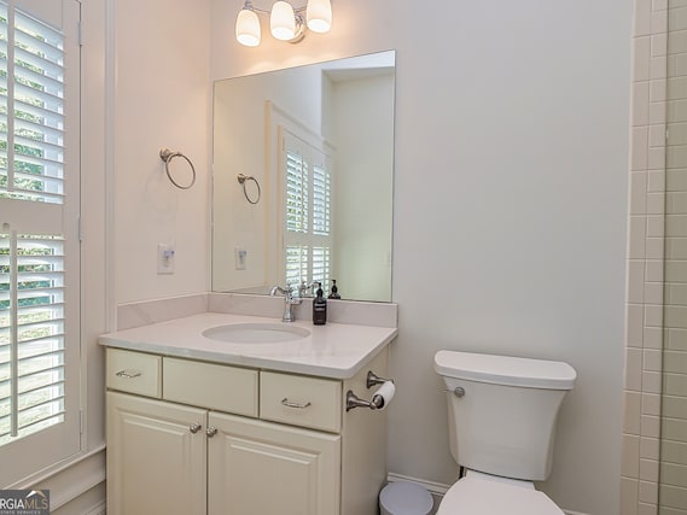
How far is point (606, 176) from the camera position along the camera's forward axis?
1.31 m

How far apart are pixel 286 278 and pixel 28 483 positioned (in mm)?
1118

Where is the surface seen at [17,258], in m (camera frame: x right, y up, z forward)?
(-0.98, 0.00, 1.16)

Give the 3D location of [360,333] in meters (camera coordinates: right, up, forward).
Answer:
(0.07, -0.31, 1.49)

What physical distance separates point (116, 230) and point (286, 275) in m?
0.72

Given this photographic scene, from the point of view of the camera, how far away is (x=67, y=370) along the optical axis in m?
1.31

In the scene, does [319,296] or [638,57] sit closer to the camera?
[638,57]

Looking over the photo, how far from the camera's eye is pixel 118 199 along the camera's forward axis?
1501mm

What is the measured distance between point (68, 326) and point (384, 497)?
132 centimetres

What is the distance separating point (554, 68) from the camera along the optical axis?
136 cm

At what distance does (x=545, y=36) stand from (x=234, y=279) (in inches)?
68.0

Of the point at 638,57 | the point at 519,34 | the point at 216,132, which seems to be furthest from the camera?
the point at 216,132

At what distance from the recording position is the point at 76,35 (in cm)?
132

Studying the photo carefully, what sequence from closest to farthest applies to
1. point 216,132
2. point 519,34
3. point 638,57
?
point 638,57 → point 519,34 → point 216,132

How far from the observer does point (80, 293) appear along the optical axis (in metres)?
1.35

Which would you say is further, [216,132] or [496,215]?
[216,132]

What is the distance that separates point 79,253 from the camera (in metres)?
1.35

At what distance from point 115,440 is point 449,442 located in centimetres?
126

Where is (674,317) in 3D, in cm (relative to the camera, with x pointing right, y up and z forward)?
(107, -20, 116)

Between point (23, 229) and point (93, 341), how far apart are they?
46cm

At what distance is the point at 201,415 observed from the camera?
126 centimetres

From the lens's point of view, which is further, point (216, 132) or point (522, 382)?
point (216, 132)

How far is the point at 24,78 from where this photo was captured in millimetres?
1172
